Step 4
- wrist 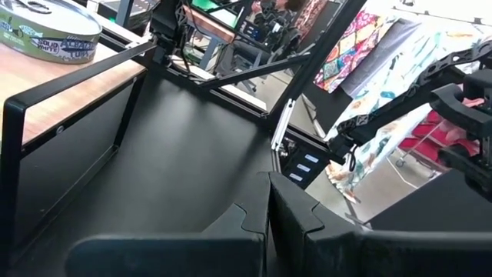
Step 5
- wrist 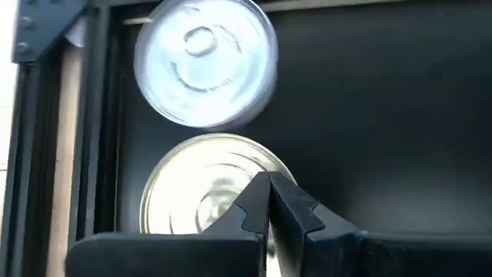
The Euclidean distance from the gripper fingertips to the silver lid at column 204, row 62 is 7.6 cm.
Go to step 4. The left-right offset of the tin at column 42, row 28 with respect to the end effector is 18.8 cm left.
